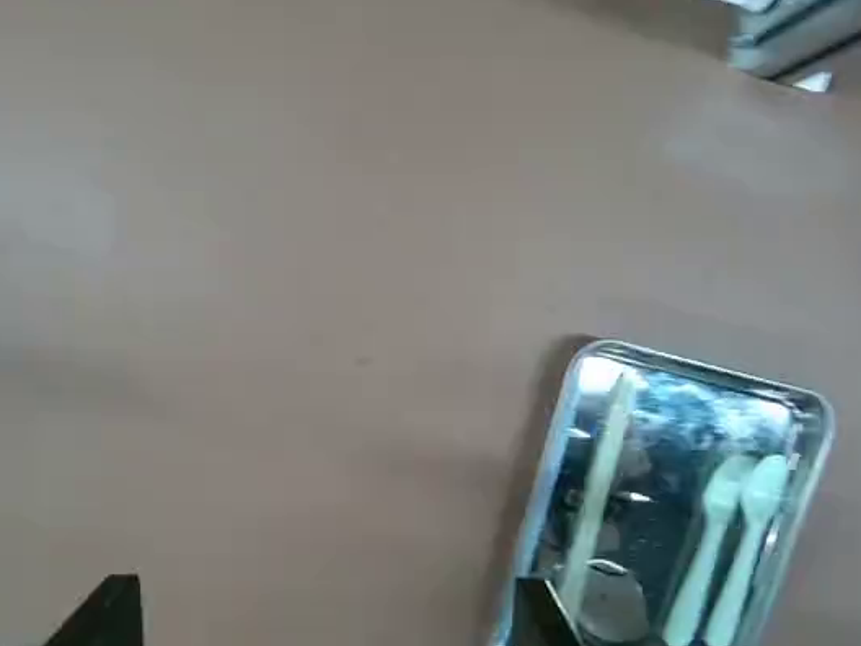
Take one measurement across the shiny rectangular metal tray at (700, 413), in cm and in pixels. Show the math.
Actual span ≈ 20.2 cm
Edge pixels: (531, 497), (784, 572)
Span in the image = sqrt((784 - 531)^2 + (572 - 497)^2) = 264 px
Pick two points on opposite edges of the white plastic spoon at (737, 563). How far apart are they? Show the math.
Actual span ≈ 15.6 cm
Edge pixels: (709, 645), (775, 455)
Span in the image = sqrt((775 - 709)^2 + (645 - 455)^2) = 201 px
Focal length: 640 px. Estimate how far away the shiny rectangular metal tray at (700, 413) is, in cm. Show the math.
Distance = focal length * actual span / span in the image = 640 * 20.2 / 264 = 49.0 cm
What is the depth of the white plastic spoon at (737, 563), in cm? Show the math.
Distance = focal length * actual span / span in the image = 640 * 15.6 / 201 = 49.7 cm
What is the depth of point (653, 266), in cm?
45.5
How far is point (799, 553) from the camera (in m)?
0.489
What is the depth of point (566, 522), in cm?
47.2
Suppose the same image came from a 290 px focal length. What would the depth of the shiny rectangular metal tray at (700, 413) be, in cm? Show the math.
Distance = focal length * actual span / span in the image = 290 * 20.2 / 264 = 22.2 cm
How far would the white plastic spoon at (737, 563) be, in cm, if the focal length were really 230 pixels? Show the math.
Distance = focal length * actual span / span in the image = 230 * 15.6 / 201 = 17.9 cm
